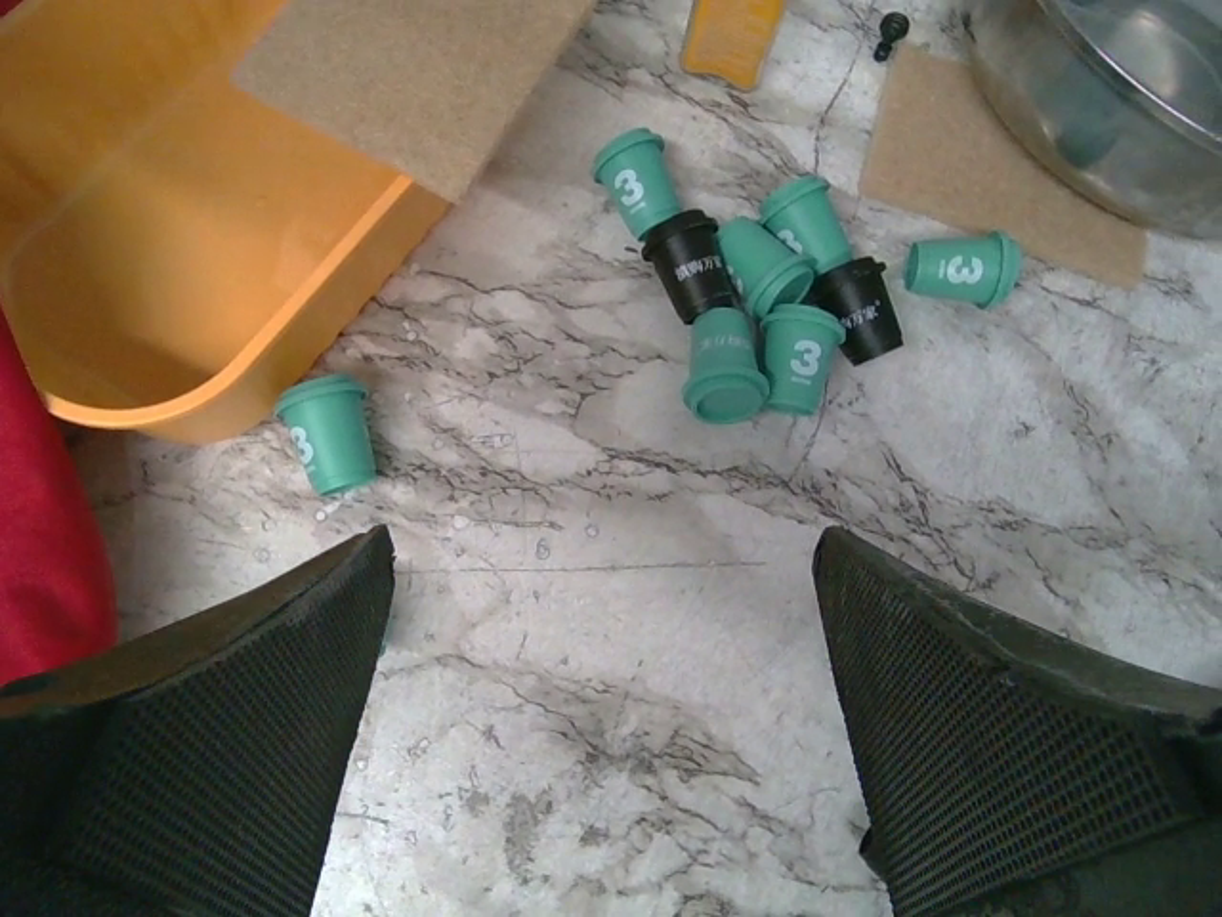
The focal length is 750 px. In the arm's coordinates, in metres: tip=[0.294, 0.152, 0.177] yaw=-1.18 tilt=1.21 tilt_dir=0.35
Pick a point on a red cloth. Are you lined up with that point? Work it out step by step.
Red cloth: pixel (58, 587)
Spot straight below the gripper: (563, 639)
Offset right in the picture ≈ -0.166 m
Offset up in the picture ≈ 0.009 m
Picture right, in the arm's axes = (cos(yaw), sin(yaw)) = (cos(-1.18), sin(-1.18)) = (0.381, -0.925)
Picture up, in the arm's axes = (-sin(yaw), cos(yaw)) = (0.925, 0.381)
Move = offset right × picture right + offset up × picture up = -0.166 × (0.381, -0.925) + 0.009 × (0.925, 0.381) = (-0.055, 0.157) m
New position = tip + move = (0.294, 0.152) + (-0.055, 0.157) = (0.239, 0.309) m
Length of the move = √((-0.055)² + 0.157²) = 0.166 m
Lined up (within 0.02 m)? 0.166 ≥ 0.02, so no
